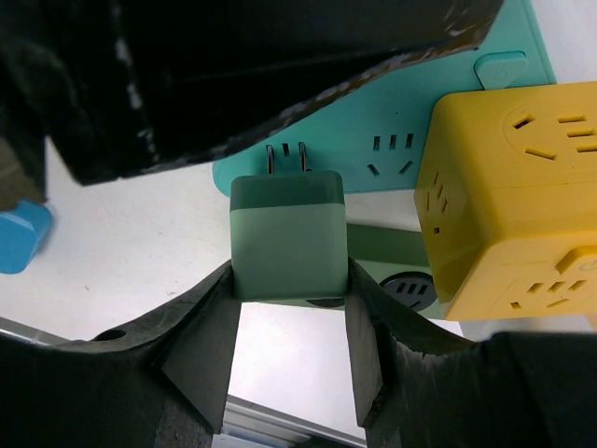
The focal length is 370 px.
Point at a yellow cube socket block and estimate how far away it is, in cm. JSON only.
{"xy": [506, 191], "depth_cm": 9.5}
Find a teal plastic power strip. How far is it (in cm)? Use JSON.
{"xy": [367, 137], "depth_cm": 13.8}
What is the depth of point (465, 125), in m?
0.111
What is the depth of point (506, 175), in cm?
9.8
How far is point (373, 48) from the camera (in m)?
0.068
